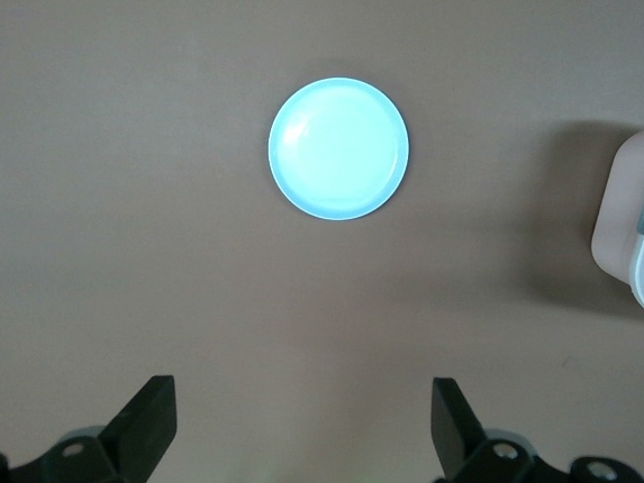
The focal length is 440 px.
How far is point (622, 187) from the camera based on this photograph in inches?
20.50

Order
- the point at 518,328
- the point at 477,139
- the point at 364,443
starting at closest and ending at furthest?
the point at 477,139 → the point at 518,328 → the point at 364,443

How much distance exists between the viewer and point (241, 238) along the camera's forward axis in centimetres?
62.5

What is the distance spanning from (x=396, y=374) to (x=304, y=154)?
349mm

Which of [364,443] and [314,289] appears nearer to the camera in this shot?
[314,289]

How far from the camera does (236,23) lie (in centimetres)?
57.1

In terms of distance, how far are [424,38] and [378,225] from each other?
25.2 cm

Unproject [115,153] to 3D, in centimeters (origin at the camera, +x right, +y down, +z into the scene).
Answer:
(-29.1, -12.4, 61.4)

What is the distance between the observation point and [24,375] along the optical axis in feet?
2.261

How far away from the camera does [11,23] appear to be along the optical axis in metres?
0.590

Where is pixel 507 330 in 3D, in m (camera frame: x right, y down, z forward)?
(0.268, 0.129, 0.624)

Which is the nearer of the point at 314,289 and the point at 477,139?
the point at 477,139

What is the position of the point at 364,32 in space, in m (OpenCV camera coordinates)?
(0.056, -0.273, 0.562)

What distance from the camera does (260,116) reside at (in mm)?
591

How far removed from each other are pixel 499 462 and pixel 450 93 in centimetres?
54.5

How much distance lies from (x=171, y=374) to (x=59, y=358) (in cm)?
17.8

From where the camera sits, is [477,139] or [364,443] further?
[364,443]

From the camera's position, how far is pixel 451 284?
0.617m

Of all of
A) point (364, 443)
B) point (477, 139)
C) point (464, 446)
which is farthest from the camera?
point (364, 443)

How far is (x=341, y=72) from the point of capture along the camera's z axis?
57.4 cm

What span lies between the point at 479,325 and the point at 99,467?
599 mm

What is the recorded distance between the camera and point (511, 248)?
601mm

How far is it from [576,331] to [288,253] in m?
0.429
